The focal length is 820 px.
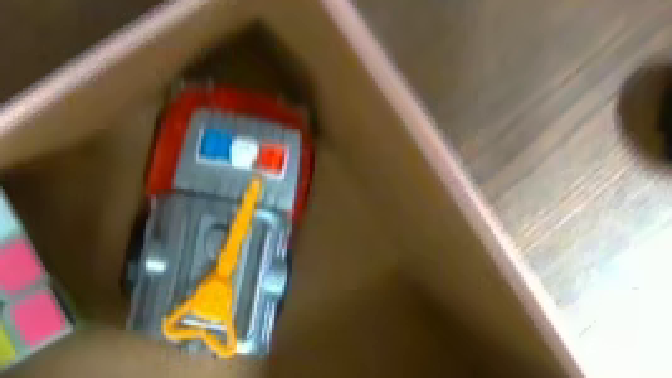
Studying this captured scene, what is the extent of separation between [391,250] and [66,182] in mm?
138

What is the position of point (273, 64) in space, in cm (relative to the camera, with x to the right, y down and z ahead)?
(-2.7, -5.1, 34.2)

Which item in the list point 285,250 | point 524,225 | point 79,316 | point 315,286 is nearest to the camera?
point 285,250

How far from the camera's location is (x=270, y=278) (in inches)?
10.93

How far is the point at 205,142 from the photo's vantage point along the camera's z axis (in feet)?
0.906

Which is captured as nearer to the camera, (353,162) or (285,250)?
(285,250)

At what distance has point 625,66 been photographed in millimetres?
391

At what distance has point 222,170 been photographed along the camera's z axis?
0.903 ft

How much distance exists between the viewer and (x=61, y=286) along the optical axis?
12.56 inches

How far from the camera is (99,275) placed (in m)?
0.323

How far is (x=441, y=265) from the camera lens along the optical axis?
12.13 inches

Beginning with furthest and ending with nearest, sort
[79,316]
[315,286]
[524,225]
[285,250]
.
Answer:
[524,225]
[315,286]
[79,316]
[285,250]

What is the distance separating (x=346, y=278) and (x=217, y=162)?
0.313ft

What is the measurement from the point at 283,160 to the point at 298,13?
49mm

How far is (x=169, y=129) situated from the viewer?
284 millimetres

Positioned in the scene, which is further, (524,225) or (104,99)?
(524,225)

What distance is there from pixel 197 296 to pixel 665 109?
0.241 m

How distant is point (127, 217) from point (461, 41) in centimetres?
16.5

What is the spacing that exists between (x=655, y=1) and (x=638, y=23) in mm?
14

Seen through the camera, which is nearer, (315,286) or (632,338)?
(315,286)

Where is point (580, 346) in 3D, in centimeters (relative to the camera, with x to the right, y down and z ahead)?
(10.6, 7.0, 37.0)

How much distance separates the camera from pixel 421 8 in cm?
37.1

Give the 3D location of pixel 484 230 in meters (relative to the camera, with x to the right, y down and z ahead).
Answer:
(0.045, 0.013, 0.258)
